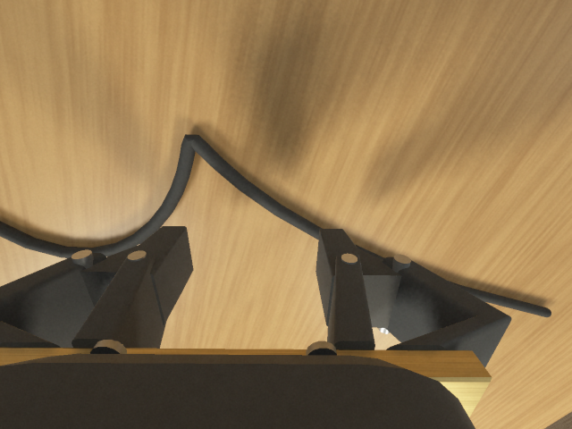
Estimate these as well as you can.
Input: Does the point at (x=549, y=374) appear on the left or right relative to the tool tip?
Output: Right
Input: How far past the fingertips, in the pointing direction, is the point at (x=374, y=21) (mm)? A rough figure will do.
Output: Roughly 18 millimetres
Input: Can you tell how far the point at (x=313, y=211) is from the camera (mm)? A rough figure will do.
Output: Roughly 114 millimetres
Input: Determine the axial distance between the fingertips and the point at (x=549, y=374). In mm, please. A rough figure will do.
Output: Roughly 29 millimetres
